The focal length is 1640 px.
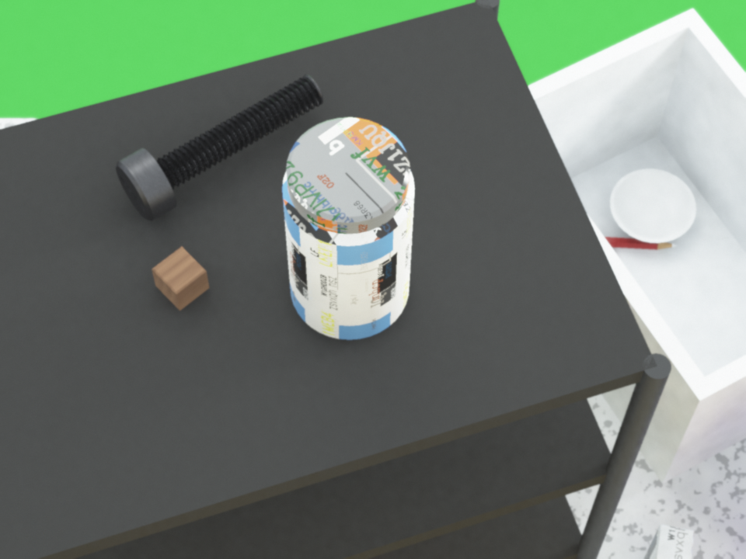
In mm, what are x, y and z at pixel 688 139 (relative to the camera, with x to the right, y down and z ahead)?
(281, -125, 1461)

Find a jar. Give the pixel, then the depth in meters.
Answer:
(348, 227), 0.784 meters

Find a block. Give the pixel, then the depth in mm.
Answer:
(180, 278), 886 mm

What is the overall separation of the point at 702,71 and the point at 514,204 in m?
0.507

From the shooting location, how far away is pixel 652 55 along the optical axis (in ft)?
4.522

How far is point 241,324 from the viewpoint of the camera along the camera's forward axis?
2.942ft

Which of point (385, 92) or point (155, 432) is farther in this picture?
point (385, 92)

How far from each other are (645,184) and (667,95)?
8.1 cm

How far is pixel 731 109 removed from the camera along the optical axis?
136.6cm

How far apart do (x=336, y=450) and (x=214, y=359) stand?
0.278 feet

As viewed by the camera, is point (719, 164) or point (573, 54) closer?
point (719, 164)

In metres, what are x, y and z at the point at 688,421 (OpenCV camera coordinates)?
(0.240, 0.108, 1.248)

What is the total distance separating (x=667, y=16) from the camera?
2.605m

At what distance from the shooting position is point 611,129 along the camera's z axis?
145.5 cm

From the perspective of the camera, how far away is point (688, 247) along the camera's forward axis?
146.1cm

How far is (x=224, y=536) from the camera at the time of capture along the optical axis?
999mm

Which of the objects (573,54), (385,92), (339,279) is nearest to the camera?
(339,279)

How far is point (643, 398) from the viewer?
90.8 cm

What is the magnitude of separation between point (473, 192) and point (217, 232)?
147 mm
